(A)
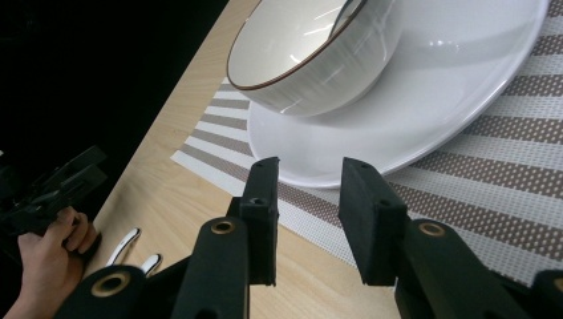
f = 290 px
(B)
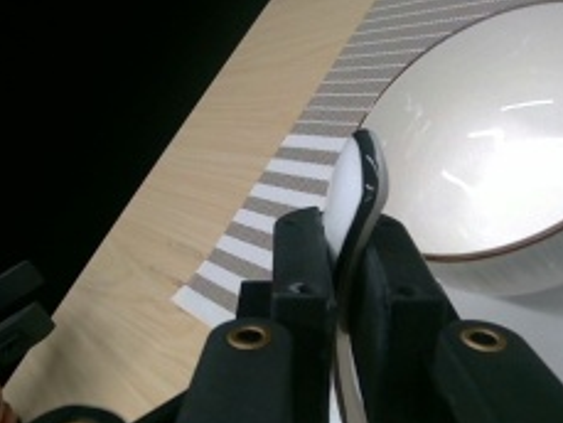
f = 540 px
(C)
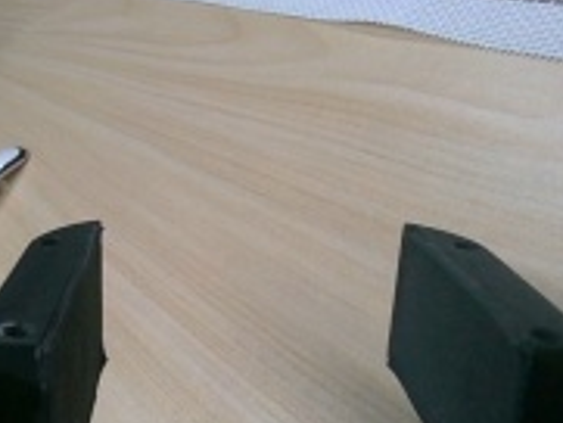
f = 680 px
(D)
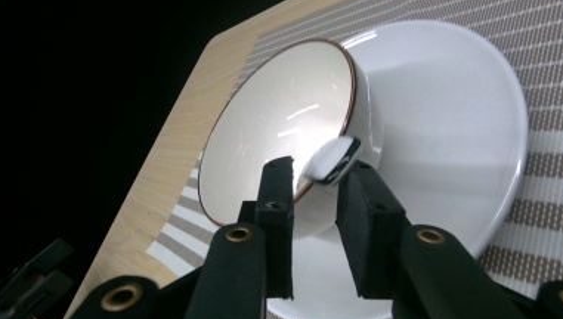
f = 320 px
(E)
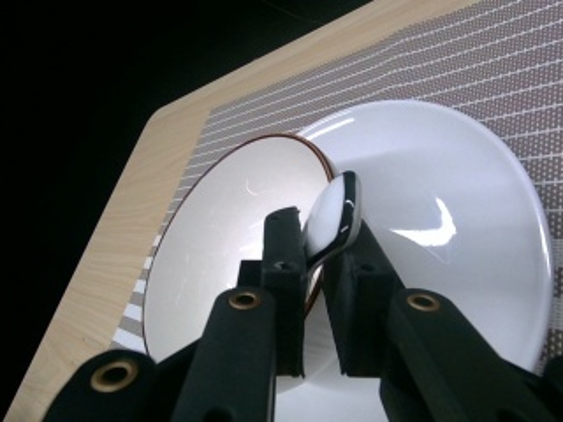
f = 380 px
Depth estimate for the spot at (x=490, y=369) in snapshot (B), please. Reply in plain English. It's 6 cm away.
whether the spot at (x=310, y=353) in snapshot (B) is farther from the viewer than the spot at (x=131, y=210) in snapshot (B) no
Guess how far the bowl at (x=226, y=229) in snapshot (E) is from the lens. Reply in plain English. 20 cm, roughly.
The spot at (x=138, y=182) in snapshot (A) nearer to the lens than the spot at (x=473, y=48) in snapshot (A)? no
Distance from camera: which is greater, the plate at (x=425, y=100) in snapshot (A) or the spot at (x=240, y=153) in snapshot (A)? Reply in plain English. Probably the spot at (x=240, y=153) in snapshot (A).
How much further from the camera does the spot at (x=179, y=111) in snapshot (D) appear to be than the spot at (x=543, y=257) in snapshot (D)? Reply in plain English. Close to 39 cm.
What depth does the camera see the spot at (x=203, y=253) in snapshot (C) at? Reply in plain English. 19 cm.
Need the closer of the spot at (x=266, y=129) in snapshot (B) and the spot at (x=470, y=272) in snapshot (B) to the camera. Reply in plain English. It's the spot at (x=470, y=272) in snapshot (B).
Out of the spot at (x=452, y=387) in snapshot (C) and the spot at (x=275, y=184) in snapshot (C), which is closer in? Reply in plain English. The spot at (x=452, y=387) in snapshot (C) is closest.
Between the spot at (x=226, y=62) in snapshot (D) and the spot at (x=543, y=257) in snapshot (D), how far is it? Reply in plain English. Around 43 cm.
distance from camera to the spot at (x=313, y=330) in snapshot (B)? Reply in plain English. It's 8 cm away.
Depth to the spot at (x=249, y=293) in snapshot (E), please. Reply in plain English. The depth is 7 cm.
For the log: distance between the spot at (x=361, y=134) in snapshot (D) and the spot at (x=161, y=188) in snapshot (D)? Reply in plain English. roughly 34 cm
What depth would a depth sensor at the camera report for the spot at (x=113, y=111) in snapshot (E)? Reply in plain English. 102 cm.
